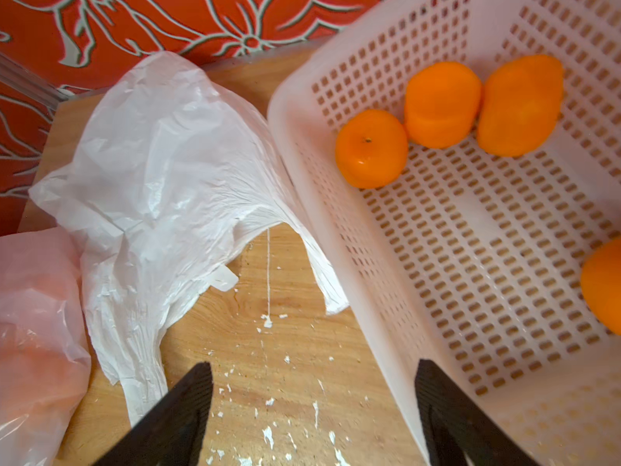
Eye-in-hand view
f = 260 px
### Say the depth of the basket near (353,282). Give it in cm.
18.4 centimetres

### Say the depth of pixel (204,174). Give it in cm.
37.4 centimetres

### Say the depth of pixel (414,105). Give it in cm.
25.0 centimetres

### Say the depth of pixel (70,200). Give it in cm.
37.5 centimetres

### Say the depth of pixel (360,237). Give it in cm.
24.9 centimetres

